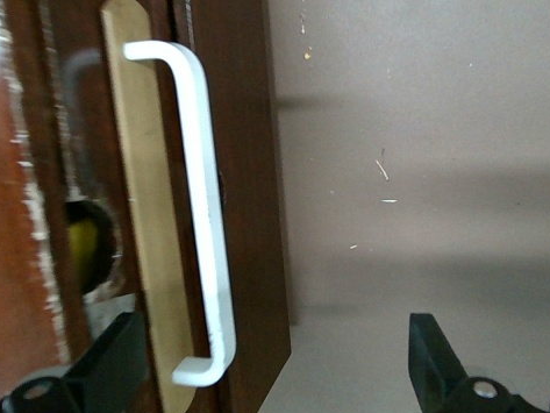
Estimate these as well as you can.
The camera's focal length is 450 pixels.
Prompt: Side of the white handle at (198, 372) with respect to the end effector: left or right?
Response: Looks like left.

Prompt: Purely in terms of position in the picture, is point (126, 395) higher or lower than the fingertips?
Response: In the picture, point (126, 395) appears lower than the fingertips.

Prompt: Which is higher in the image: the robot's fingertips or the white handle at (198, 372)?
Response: In the image, the robot's fingertips appear higher than the white handle at (198, 372).

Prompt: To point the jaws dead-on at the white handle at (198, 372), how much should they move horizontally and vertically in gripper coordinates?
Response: Move 4.2 cm left and 4.8 cm down.

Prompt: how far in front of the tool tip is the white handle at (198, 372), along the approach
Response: Roughly 4.8 cm ahead of the tips.

